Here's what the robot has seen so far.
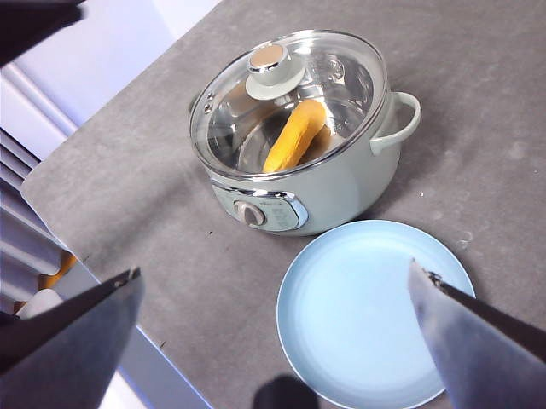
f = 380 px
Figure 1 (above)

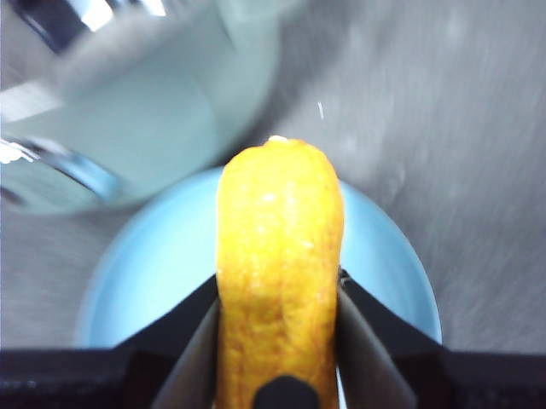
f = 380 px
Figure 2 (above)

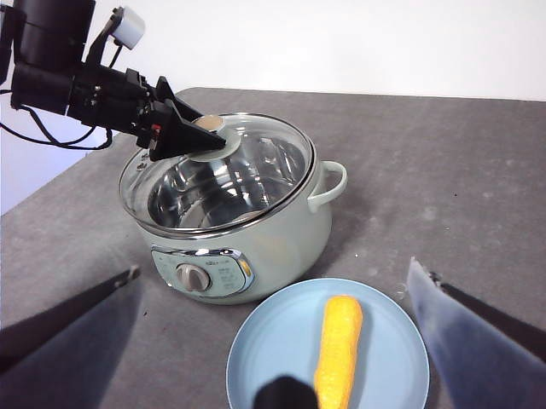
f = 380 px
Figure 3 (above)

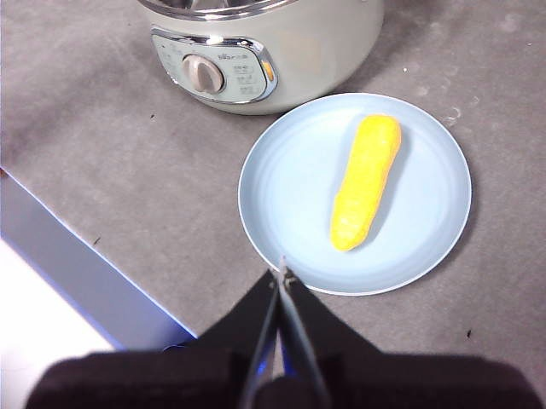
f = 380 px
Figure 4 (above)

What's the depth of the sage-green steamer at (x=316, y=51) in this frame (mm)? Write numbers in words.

three hundred thirty-seven millimetres

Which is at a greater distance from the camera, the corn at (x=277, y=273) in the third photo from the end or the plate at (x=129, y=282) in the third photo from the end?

the plate

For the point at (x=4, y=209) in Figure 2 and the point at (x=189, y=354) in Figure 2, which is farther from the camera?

the point at (x=4, y=209) in Figure 2

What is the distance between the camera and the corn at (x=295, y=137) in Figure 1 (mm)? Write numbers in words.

four hundred eighty-six millimetres

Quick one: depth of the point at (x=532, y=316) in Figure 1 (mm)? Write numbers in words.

three hundred sixty-one millimetres

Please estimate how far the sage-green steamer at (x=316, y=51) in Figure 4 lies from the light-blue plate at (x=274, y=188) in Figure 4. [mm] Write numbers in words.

one hundred twenty-eight millimetres

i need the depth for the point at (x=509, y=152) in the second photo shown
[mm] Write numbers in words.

two hundred fifty-seven millimetres

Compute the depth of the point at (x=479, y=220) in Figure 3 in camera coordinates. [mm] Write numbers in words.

five hundred millimetres

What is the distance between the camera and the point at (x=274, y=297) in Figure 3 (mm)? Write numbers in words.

four hundred fifty-two millimetres

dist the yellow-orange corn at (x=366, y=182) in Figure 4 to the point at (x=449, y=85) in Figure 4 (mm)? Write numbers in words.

one hundred fifty-four millimetres

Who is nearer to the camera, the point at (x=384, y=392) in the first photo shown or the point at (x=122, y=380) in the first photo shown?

the point at (x=384, y=392) in the first photo shown

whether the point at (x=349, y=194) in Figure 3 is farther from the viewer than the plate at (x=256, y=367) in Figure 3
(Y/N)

Y

